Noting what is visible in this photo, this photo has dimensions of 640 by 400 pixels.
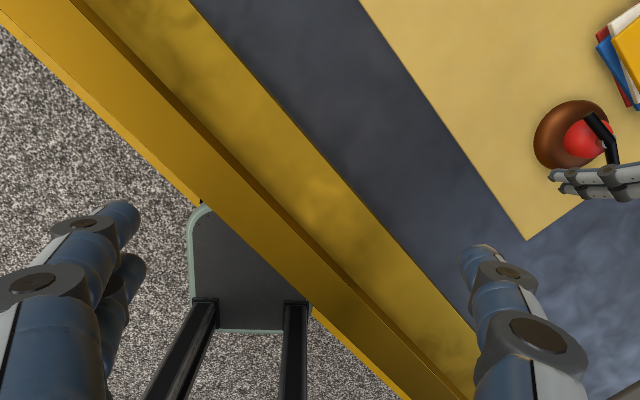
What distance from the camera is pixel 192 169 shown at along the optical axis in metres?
0.362

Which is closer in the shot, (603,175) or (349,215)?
(603,175)

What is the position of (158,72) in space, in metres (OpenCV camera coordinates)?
(-0.198, -0.156, 0.364)

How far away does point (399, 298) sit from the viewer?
48.1 centimetres

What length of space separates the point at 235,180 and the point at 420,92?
0.982 feet

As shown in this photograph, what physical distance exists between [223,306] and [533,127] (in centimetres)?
112.9

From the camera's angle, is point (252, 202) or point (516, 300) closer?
point (516, 300)

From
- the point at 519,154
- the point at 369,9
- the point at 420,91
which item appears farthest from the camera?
the point at 519,154

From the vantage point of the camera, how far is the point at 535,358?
67mm

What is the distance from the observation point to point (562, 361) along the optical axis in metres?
0.067

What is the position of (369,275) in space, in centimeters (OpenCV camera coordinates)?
(7.7, 11.8, 46.5)

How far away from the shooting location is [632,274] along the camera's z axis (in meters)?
0.563

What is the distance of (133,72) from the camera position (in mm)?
327

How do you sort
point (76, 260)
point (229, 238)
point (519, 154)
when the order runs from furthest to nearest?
point (229, 238) > point (519, 154) > point (76, 260)

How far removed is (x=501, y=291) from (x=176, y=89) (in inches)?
15.78

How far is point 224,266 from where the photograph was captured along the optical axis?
111.2 cm

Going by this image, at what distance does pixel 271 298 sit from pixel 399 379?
2.495 ft

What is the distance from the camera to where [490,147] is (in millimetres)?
471

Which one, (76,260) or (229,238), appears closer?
(76,260)

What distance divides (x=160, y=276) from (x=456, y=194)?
138.0 centimetres

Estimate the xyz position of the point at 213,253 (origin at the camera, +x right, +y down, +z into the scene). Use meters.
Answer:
(-0.392, 0.197, 1.094)

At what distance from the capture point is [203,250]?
3.569 ft

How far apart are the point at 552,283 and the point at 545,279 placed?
0.060 ft
